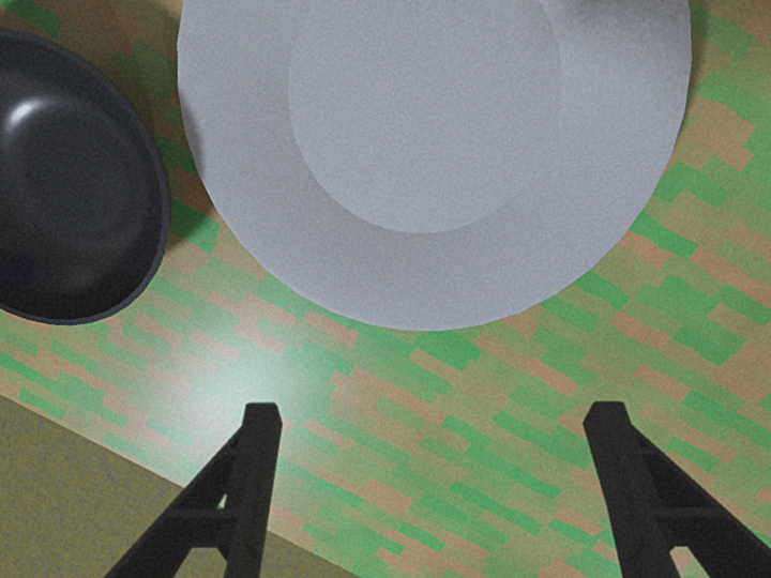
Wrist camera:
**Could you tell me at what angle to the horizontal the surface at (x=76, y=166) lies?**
0 deg

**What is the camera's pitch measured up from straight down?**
21 deg

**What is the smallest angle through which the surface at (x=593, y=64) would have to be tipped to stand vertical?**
68 deg

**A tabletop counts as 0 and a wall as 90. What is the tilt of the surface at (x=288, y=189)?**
22 deg

